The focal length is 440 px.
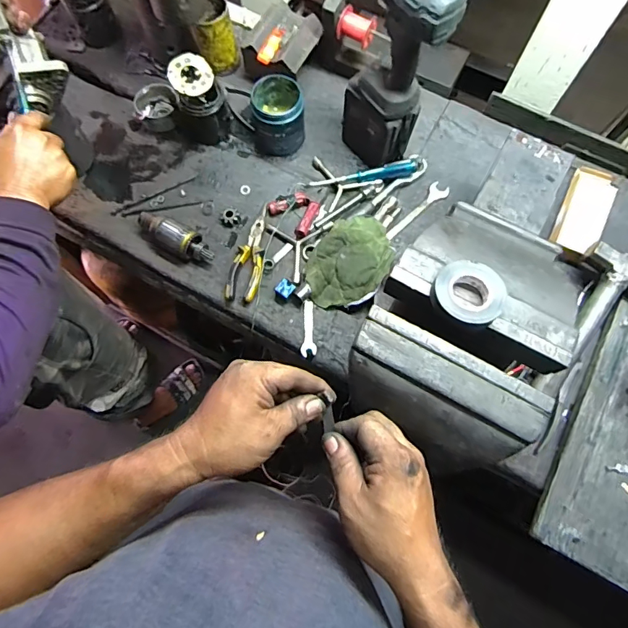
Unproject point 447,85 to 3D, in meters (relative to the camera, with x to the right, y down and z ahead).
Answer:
(0.334, -0.570, 1.109)

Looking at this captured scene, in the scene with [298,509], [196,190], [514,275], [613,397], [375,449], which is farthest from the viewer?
[196,190]

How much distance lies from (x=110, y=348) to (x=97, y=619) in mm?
687

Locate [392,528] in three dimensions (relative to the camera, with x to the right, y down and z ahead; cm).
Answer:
(5.9, 16.3, 33.7)

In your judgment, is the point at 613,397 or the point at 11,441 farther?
the point at 11,441

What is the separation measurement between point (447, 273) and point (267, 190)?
1.526 feet

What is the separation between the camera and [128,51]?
91.1cm

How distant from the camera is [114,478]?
0.36 m

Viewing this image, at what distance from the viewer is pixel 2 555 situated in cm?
33.9

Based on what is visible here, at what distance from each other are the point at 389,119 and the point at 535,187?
24.2 cm

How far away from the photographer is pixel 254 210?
2.632 feet

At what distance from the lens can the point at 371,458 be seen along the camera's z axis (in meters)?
0.36

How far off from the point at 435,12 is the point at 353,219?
0.32 metres

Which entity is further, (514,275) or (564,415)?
(564,415)

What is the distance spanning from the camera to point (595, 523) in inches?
24.10

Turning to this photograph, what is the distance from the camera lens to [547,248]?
574 mm

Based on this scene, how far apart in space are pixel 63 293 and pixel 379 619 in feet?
2.21

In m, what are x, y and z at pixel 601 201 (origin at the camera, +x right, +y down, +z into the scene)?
(0.485, -0.190, 0.750)

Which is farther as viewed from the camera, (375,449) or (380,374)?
(380,374)

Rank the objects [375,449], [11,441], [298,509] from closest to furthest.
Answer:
[375,449]
[298,509]
[11,441]

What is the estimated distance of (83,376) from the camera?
0.84 m

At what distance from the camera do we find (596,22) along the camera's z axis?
0.74 metres

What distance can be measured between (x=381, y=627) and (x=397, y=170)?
26.20 inches
